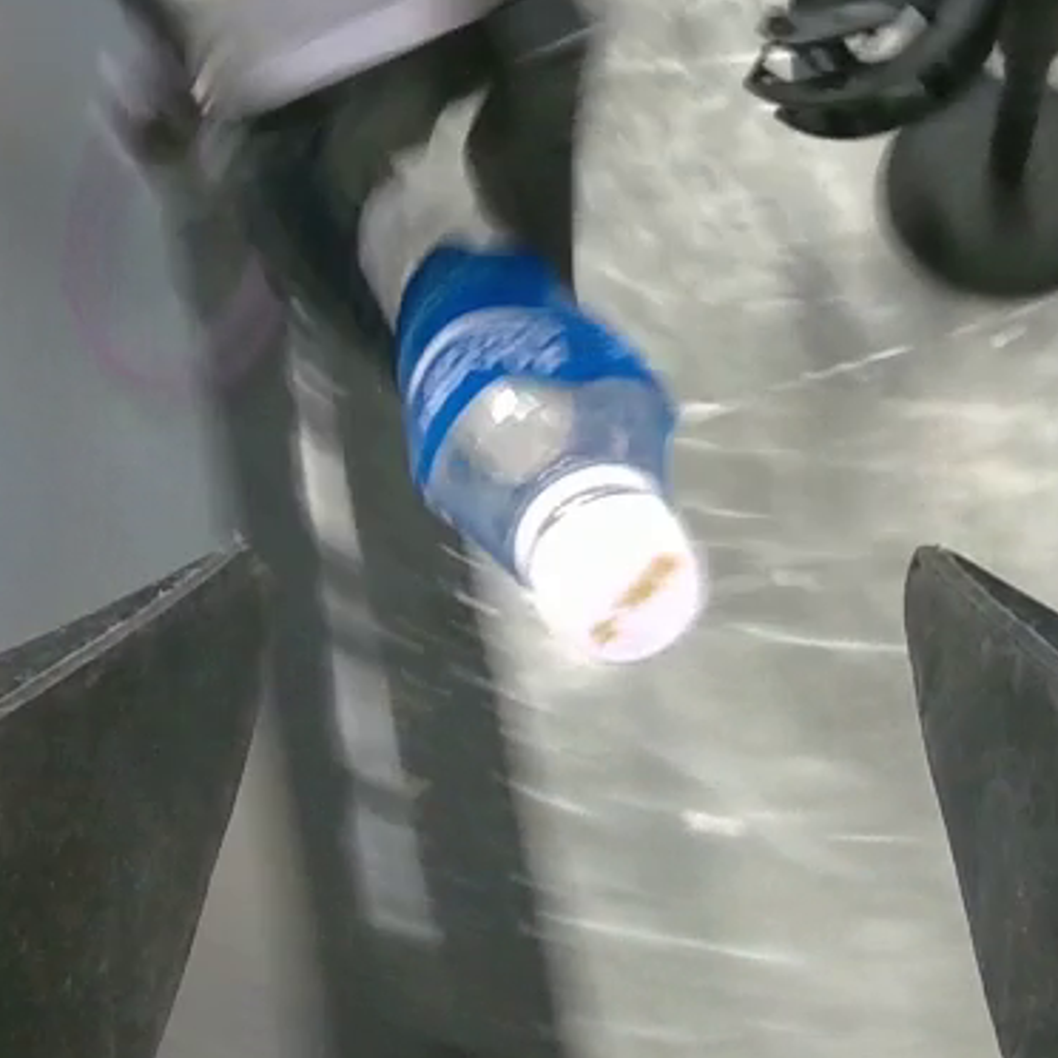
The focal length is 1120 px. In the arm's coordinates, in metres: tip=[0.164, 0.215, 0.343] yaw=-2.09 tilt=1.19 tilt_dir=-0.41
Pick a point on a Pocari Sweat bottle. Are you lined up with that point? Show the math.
Pocari Sweat bottle: at (538, 422)
Where the gripper would land if it went straight down: (682, 624)
Gap right in the image ≈ -0.027 m
Gap up in the image ≈ 0.040 m
Image right, in the arm's axes = (cos(yaw), sin(yaw)) = (cos(-2.09), sin(-2.09)) = (-0.496, -0.868)
Image up, in the arm's axes = (-sin(yaw), cos(yaw)) = (0.868, -0.496)
Move = gap right · image right + gap up · image up = -0.027 · (-0.496, -0.868) + 0.040 · (0.868, -0.496) = (0.048, 0.004) m
Goal = tip + move = (0.164, 0.215) + (0.048, 0.004) = (0.212, 0.219) m
Distance to move = √(0.048² + 0.004²) = 0.048 m
Lined up (within 0.02 m)? 0.048 ≥ 0.02, so no
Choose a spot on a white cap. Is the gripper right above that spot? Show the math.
White cap: at (610, 564)
Where the gripper would land if it went straight down: (682, 624)
Gap right in the image ≈ -0.010 m
Gap up in the image ≈ 0.010 m
Image right, in the arm's axes = (cos(yaw), sin(yaw)) = (cos(-2.09), sin(-2.09)) = (-0.496, -0.868)
Image up, in the arm's axes = (-sin(yaw), cos(yaw)) = (0.868, -0.496)
Move = gap right · image right + gap up · image up = -0.010 · (-0.496, -0.868) + 0.010 · (0.868, -0.496) = (0.014, 0.004) m
Goal = tip + move = (0.164, 0.215) + (0.014, 0.004) = (0.178, 0.219) m
Distance to move = √(0.014² + 0.004²) = 0.015 m
Lined up (within 0.02 m)? 0.015 < 0.02, so yes
